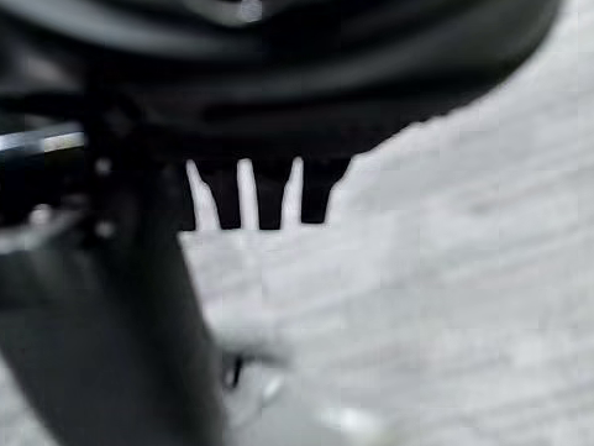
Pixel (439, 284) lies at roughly 58.0 cm from the camera.
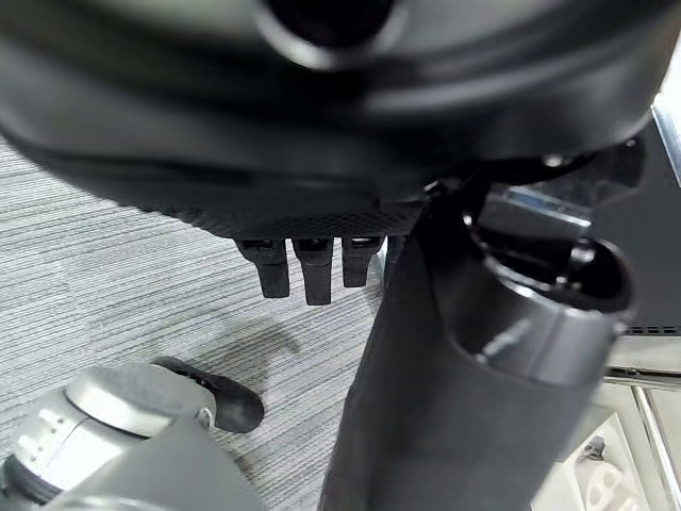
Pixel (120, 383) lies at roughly 17.7 cm from the camera.
